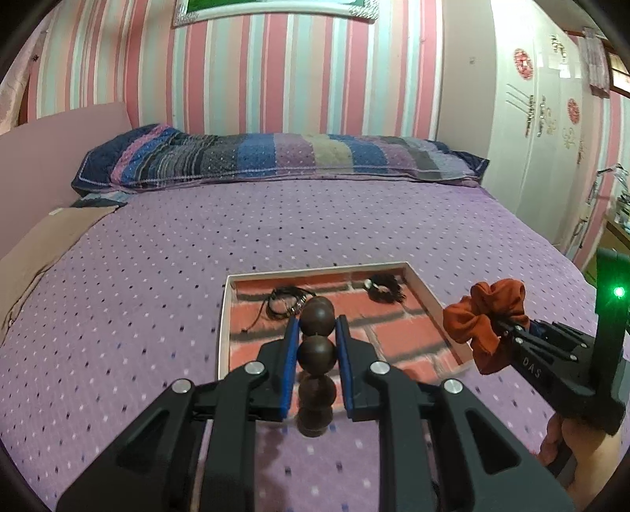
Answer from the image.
From the viewpoint of this photo, the point at (182, 105) is 1.216m away.
For the point at (501, 214) versus the point at (411, 78), the deeper object is the point at (411, 78).
Measured from the camera, the point at (410, 190) is 0.918m away.
Seen from the camera, the point at (473, 125) lies at a depth of 1.070m.
The point at (320, 223) has a depth from the camera of 0.630m.
